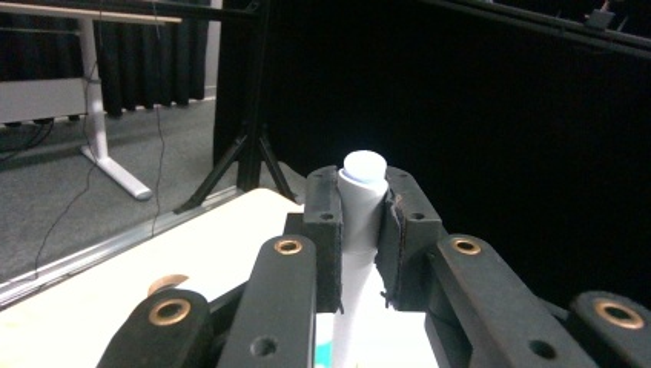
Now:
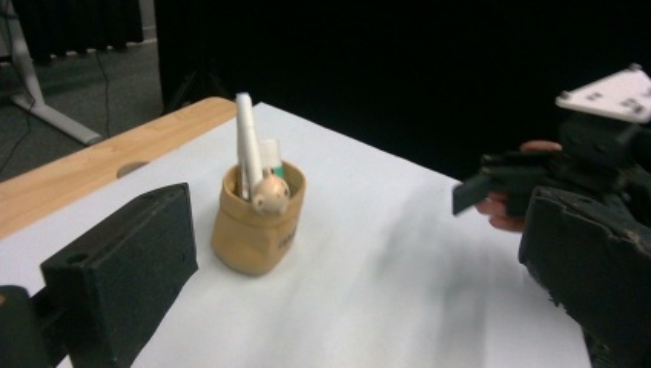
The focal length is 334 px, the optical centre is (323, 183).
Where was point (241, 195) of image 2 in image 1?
out of view
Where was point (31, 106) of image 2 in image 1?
[96, 158]
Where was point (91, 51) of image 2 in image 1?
[157, 106]
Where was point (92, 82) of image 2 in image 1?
[153, 135]
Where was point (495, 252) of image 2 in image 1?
out of view
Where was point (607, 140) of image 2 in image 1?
out of view
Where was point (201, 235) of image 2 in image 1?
out of view
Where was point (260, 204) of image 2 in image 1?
out of view
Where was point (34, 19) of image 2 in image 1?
[115, 79]
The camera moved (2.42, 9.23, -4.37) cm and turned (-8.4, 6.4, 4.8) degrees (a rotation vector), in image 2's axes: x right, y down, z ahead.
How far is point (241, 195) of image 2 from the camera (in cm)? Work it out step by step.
Same point in image 1: out of view, so can't triangulate
Depth by eye: about 29.6 cm
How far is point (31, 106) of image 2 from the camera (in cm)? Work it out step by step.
Same point in image 1: (96, 158)
Lens distortion: small
Corrected for the turn = (96, 158) rotated by (8.4, -6.4, -4.8) degrees = (28, 126)
Disparity in y = 126 - 106 = 20 px
Pixels from centre = 126 - 183 = -57 px
Depth = (focal length * move down - pixels from centre * move ahead) / disparity = (334 * 9.23 - (-57) * (-4.37)) / 20 = (3082.82 - 249.09) / 20 = 2833.73 / 20 = 141.7 cm
